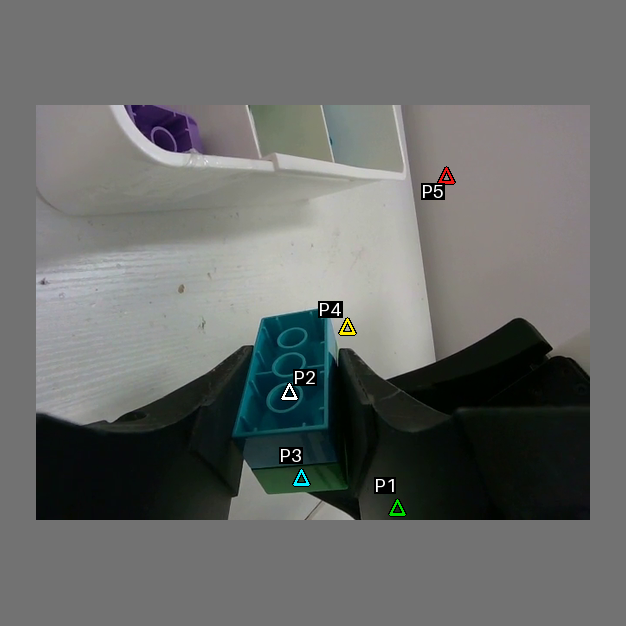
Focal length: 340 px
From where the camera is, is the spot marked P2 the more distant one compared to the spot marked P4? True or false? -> False
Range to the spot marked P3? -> Approx. 11.5 cm
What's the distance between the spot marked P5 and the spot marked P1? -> Approx. 72.2 cm
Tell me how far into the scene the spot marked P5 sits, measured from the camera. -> Approx. 66.7 cm
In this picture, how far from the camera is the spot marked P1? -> Approx. 6.8 cm
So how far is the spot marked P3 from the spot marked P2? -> Approx. 2.9 cm
